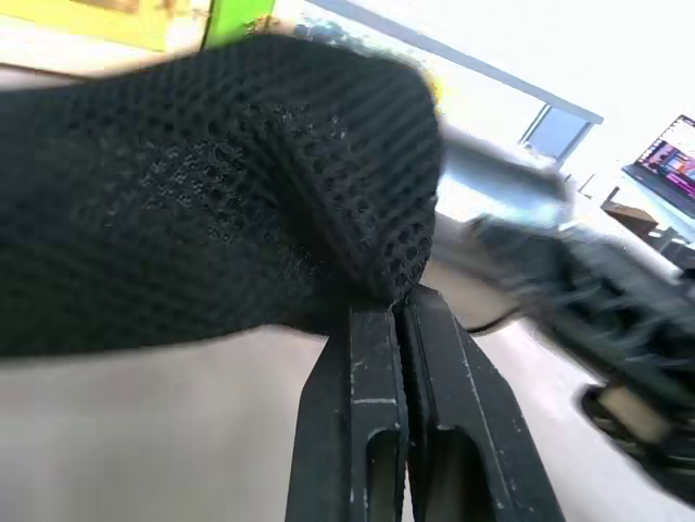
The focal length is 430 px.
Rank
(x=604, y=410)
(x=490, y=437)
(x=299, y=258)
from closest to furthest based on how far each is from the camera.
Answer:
(x=490, y=437), (x=299, y=258), (x=604, y=410)

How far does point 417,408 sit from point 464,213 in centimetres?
4.5

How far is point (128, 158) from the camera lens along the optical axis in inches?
2.93

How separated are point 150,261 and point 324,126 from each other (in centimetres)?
3.9

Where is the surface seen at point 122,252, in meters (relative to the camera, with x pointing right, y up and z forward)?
(-0.039, 0.002, 0.074)

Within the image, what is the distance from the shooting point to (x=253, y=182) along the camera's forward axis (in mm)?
76

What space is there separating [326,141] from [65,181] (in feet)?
0.145

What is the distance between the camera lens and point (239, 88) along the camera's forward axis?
73 millimetres

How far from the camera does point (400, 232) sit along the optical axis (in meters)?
0.077

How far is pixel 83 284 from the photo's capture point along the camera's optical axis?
0.073 metres

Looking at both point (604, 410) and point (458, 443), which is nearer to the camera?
point (458, 443)

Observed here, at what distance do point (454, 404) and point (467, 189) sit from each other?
0.162 feet

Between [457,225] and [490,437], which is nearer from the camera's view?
[490,437]

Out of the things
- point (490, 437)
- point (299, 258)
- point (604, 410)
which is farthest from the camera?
point (604, 410)

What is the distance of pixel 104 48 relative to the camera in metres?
0.259

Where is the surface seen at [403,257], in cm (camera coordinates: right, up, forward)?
(1.0, 0.1, 7.8)

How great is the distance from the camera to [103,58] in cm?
26.2

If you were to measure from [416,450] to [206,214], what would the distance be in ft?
0.172

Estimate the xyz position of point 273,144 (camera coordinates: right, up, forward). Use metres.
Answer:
(-0.013, 0.020, 0.073)

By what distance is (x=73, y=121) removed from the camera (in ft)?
0.244

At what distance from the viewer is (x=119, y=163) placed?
0.243ft

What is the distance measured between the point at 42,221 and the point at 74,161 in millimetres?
11
